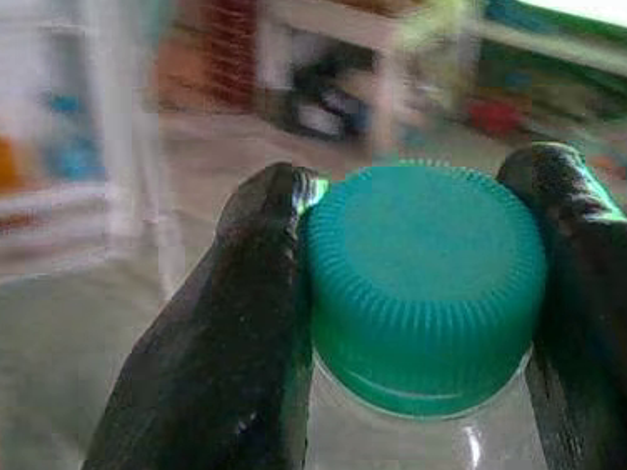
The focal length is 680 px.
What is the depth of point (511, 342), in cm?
7.6
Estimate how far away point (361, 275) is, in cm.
7.7
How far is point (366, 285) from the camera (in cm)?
7.6
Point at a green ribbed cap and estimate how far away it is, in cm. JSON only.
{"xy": [426, 250], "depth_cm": 8.1}
